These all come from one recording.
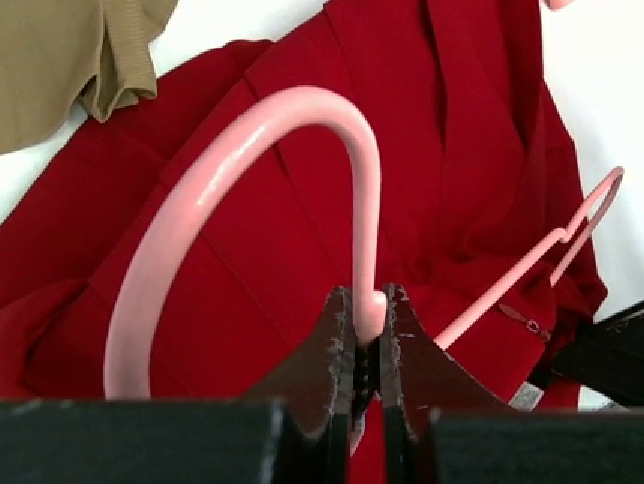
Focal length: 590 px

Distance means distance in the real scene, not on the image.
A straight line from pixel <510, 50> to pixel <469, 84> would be 0.043 metres long.
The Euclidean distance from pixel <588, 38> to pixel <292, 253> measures 0.286 metres.
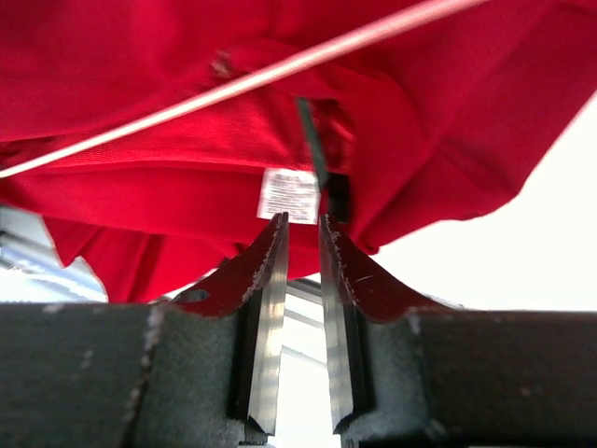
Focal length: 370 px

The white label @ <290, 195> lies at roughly 0.184 metres from the camera.
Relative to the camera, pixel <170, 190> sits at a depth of 0.200 metres.
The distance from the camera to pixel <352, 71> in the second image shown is 0.161 metres.
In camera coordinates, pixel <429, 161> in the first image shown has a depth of 0.313 metres.
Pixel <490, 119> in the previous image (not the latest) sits 0.318 metres from the camera.
